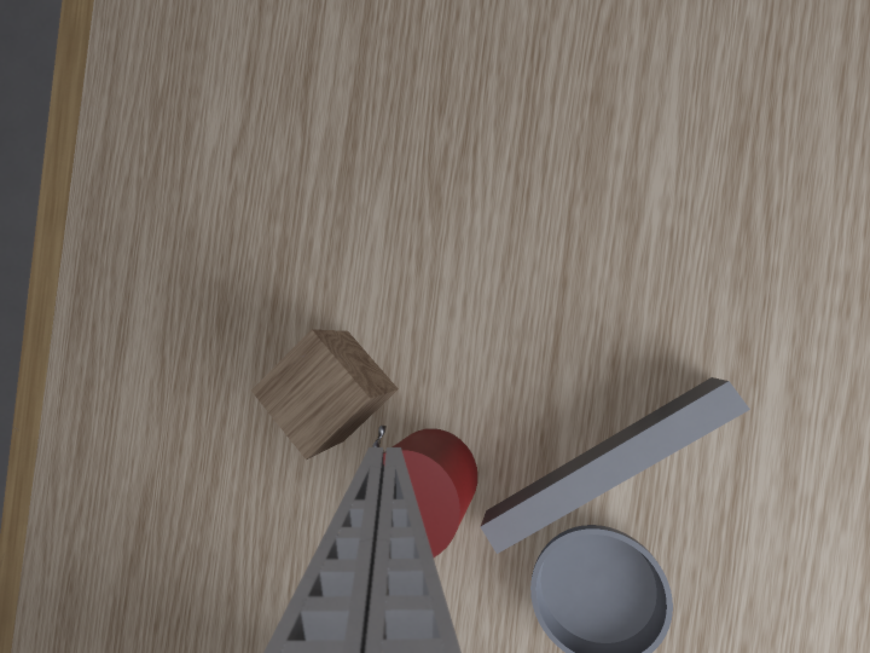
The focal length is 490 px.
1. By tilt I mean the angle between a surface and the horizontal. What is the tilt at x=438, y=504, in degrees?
0°.
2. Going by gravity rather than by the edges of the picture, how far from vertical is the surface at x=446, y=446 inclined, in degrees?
0°.
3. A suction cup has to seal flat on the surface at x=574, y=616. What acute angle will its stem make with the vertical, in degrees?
0°.
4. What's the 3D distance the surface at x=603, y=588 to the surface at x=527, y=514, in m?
0.05 metres.
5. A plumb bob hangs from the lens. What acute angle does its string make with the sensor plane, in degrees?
77°.
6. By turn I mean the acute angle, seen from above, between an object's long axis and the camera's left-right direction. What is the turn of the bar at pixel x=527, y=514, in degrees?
33°.
